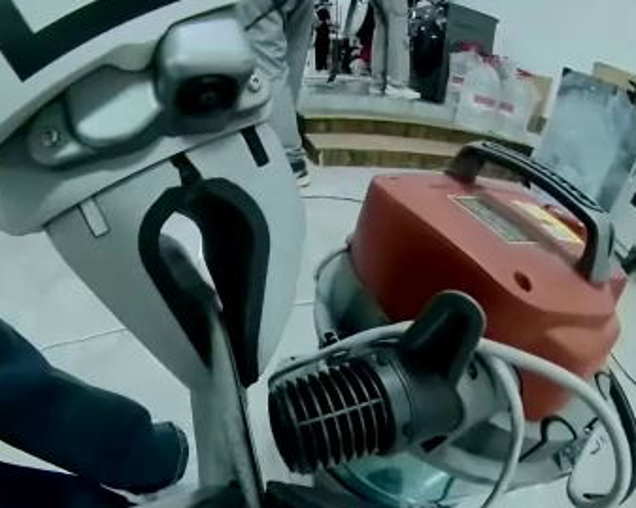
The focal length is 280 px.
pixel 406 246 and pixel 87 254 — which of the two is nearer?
pixel 87 254

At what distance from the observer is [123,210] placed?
0.281ft

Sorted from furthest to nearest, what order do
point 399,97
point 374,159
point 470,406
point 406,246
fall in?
point 399,97
point 374,159
point 406,246
point 470,406

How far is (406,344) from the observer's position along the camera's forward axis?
139mm

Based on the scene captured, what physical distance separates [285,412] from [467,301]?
9.0 cm

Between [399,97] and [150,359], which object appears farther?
[399,97]

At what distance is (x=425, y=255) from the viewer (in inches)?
6.29

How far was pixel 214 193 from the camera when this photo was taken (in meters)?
0.105

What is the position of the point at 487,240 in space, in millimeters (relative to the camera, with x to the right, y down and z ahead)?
(96, -11, 160)

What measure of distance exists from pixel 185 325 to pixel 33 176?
0.258ft

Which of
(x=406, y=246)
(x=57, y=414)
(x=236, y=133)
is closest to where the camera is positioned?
(x=236, y=133)

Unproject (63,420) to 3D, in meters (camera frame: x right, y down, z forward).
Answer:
(-0.297, 0.176, 0.208)

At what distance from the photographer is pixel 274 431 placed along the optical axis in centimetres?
11.5

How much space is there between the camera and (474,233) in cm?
16.4

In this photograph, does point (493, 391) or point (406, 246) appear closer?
point (493, 391)

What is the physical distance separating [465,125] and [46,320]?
2.656 metres

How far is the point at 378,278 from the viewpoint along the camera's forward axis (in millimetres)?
191

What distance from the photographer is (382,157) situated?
1630 mm

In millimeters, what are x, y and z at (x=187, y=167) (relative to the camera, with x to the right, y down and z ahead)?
(-46, -34, 100)

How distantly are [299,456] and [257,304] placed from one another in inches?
2.80

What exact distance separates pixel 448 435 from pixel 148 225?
18.3cm

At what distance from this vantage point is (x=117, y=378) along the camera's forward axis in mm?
493

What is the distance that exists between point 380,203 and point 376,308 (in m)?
0.069
